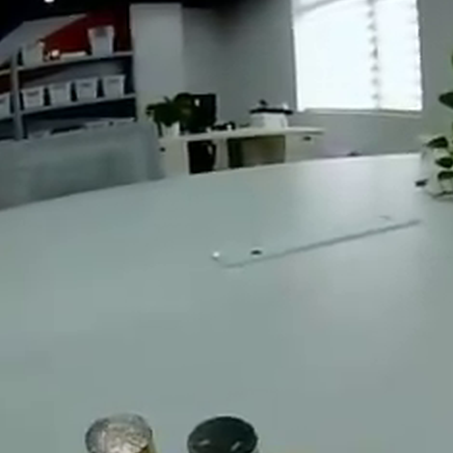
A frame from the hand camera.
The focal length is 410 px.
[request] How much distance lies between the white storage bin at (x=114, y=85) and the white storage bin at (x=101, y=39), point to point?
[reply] 0.665 m
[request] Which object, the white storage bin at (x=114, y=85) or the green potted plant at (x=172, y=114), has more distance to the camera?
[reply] The white storage bin
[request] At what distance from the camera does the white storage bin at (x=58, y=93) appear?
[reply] 4.305 m
